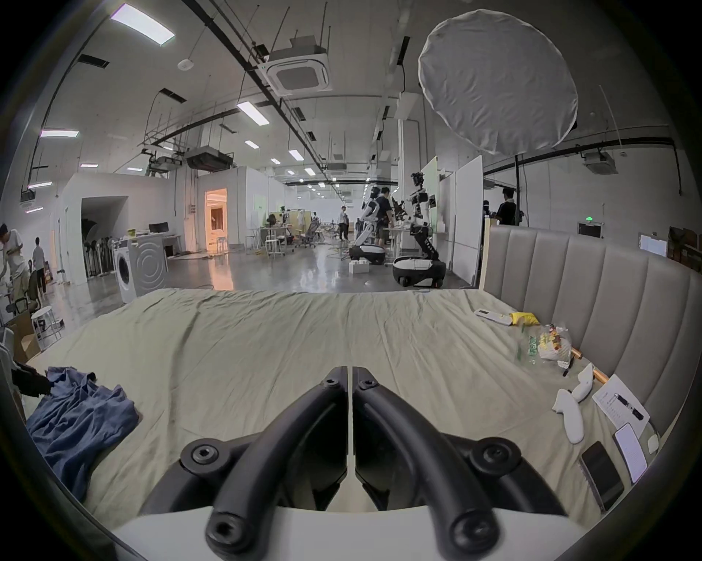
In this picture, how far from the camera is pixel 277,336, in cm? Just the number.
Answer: 57.4
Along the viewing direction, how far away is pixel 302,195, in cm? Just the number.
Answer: 690.4
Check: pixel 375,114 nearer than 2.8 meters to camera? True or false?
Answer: false
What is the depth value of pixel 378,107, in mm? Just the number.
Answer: 4969
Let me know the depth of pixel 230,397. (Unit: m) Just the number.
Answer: 0.323
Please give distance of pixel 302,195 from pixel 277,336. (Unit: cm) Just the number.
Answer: 725.3
